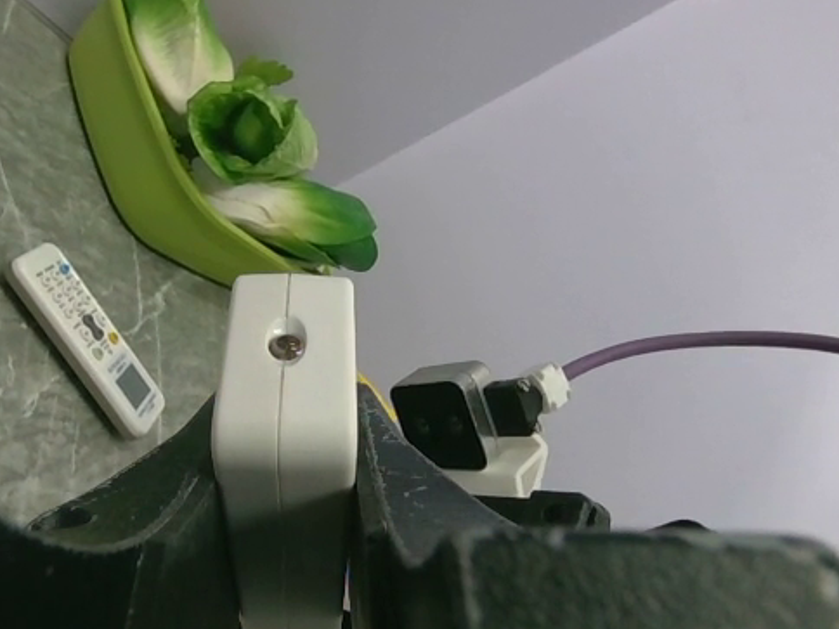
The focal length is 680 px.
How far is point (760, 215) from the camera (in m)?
0.79
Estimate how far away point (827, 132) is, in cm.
79.1
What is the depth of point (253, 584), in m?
0.11
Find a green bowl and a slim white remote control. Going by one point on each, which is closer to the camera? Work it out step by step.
Green bowl: pixel (162, 207), depth ≈ 54.8 cm
Slim white remote control: pixel (42, 276), depth ≈ 40.0 cm
Compare the depths: 40.0 < 54.8
Answer: slim white remote control
